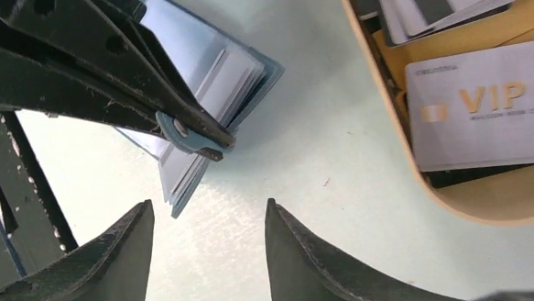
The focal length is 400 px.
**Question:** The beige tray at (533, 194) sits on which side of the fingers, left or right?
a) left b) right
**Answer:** b)

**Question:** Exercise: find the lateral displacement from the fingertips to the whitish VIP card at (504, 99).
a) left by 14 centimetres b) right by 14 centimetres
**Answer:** b)

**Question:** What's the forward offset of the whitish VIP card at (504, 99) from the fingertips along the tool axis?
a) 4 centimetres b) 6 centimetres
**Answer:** b)

